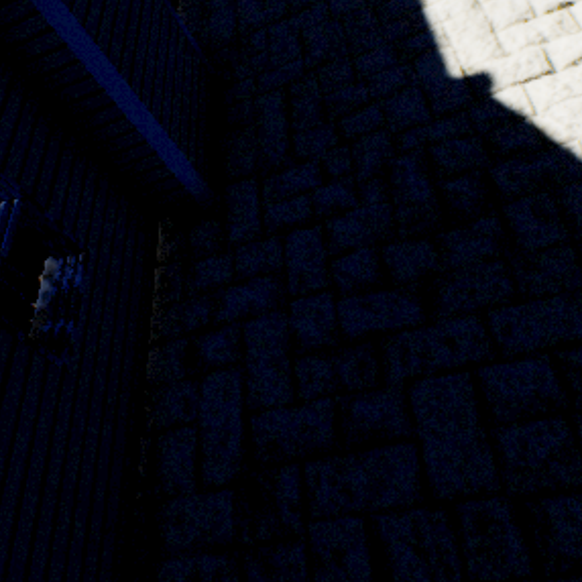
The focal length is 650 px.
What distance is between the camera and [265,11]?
7.55m

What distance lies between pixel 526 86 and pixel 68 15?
3812 mm

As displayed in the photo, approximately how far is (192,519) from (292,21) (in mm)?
5299

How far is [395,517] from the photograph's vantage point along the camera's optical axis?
4372 millimetres

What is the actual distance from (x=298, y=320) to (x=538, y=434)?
182 cm

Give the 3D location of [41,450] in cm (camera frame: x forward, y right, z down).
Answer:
(423, -156, 95)

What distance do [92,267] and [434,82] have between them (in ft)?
11.4

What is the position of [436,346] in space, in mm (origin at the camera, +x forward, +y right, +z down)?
(4755, 976, 326)

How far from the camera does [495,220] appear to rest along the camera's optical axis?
502cm

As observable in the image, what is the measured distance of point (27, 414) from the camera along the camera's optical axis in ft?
13.6

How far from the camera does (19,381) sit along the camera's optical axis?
163 inches

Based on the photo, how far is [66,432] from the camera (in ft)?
14.7

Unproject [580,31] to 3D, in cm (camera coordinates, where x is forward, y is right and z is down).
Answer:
(554, 251, -227)

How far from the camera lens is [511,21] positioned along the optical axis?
19.4 ft

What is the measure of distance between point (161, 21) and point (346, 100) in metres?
2.05

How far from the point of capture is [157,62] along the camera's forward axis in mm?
5803

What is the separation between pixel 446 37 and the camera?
20.1 feet

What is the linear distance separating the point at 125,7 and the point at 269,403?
11.8 ft
